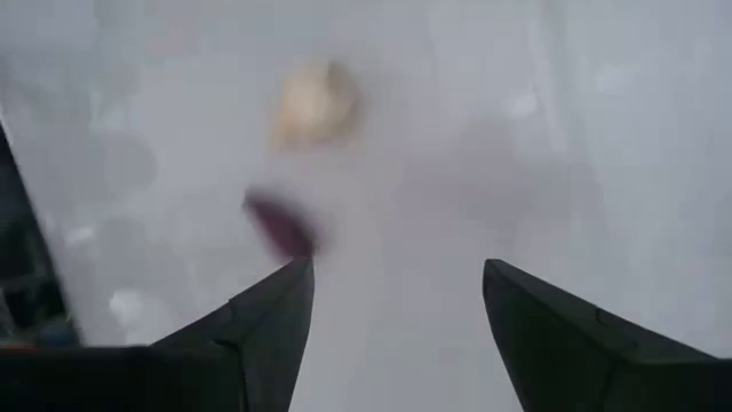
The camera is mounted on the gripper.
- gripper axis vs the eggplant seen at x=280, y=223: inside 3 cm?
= no
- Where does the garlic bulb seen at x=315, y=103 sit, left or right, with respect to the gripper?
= left
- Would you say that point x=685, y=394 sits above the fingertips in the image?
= no
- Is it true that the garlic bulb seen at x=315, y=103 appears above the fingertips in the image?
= yes
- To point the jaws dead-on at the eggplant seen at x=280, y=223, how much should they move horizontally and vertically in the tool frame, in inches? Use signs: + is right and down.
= [-2.5, 1.4]
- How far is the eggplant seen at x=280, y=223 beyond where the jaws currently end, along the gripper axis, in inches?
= 4.6
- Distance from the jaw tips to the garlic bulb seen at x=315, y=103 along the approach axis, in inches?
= 5.6
